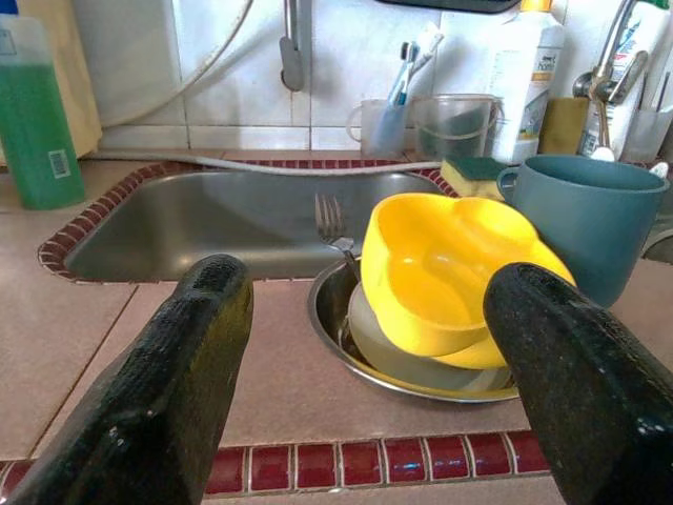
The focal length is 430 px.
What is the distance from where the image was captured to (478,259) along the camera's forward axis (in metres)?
0.270

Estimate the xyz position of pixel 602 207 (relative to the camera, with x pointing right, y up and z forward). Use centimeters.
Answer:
(14.8, 2.5, 23.5)

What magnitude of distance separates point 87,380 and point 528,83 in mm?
609

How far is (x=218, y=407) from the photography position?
0.256 feet

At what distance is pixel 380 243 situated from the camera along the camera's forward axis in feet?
0.660

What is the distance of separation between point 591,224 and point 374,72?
0.491 m

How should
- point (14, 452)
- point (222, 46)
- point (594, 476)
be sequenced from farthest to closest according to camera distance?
point (222, 46) → point (14, 452) → point (594, 476)

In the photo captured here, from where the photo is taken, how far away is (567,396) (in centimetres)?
7.2

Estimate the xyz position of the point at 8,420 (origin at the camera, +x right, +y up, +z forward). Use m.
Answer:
(-0.158, -0.080, 0.203)

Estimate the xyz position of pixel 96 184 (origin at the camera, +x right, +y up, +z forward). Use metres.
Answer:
(-0.293, 0.083, 0.508)

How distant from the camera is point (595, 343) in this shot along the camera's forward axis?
0.225 ft

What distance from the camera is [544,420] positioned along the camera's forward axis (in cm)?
7.9

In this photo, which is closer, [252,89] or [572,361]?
[572,361]

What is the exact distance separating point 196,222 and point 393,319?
1.651 ft

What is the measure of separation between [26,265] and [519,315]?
37.3 centimetres

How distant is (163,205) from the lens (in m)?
0.575

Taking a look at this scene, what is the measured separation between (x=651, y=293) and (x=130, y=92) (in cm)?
68.2

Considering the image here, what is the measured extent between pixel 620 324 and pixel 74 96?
619 mm

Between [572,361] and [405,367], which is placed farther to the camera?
[405,367]

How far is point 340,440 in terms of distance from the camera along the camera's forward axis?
0.197 meters

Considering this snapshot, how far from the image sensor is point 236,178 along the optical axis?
608mm

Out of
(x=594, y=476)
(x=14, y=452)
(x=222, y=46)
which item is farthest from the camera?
(x=222, y=46)

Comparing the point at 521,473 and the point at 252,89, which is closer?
the point at 521,473
